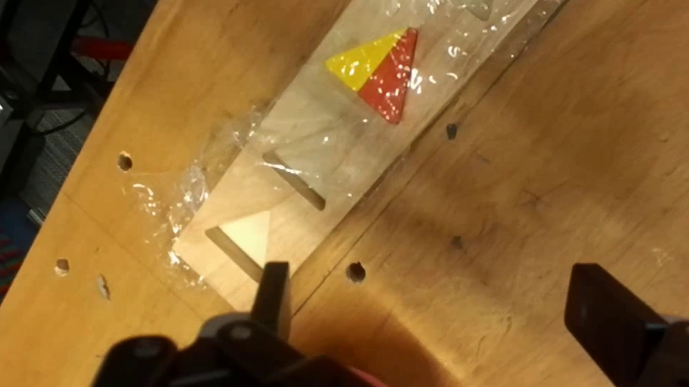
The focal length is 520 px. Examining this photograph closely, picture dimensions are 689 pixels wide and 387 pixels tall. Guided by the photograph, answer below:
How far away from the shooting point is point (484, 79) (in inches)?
8.14

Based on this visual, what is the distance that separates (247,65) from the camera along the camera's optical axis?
235 millimetres

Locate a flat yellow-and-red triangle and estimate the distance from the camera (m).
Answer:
[377, 73], 0.189 m

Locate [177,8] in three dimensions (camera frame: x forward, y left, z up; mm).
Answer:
(239, 76, 85)

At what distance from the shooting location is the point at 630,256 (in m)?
0.204

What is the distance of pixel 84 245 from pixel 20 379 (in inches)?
4.60

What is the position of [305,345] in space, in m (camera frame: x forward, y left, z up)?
(0.256, 0.019, -0.076)

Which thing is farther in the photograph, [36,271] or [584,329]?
[36,271]

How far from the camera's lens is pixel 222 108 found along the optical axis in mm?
243

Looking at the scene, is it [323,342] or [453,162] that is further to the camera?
[323,342]

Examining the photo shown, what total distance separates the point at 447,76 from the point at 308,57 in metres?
0.064

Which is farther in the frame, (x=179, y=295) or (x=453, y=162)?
(x=179, y=295)

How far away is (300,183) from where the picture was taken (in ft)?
0.733

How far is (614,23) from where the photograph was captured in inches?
7.49

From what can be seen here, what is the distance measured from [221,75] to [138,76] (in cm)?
4.6

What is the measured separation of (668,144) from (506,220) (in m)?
0.063

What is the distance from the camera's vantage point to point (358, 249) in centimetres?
23.8

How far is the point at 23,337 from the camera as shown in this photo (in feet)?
1.039
